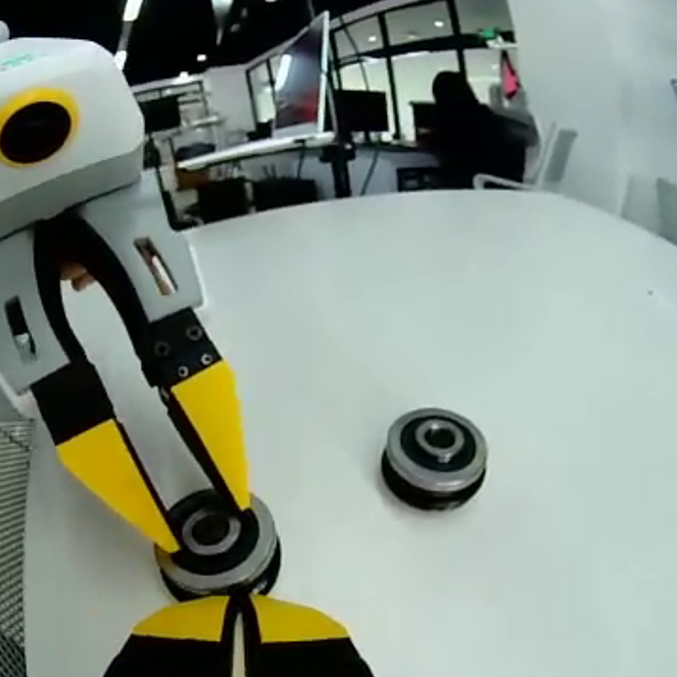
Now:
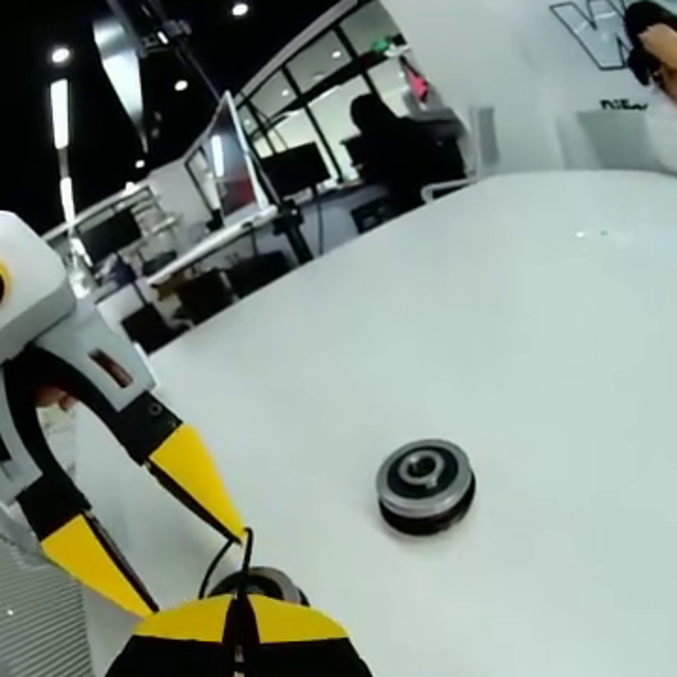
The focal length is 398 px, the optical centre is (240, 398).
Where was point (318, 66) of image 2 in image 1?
[416, 27]
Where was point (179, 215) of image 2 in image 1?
[224, 117]
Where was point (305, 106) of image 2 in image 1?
[388, 58]
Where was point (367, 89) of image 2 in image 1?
[457, 66]
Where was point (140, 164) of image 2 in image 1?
[201, 58]
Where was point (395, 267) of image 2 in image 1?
[438, 235]
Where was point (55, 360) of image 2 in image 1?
moved
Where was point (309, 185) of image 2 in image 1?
[364, 129]
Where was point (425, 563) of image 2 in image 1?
[421, 538]
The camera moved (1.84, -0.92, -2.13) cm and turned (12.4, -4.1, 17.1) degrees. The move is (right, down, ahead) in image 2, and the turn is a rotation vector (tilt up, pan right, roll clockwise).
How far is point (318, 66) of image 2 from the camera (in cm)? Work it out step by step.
In image 1: (416, 27)
Lens distortion: too large to triangulate
Estimated depth ~ 262.1 cm
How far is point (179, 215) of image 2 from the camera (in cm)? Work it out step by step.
In image 1: (224, 117)
Lens distortion: too large to triangulate
Estimated depth ~ 434.3 cm
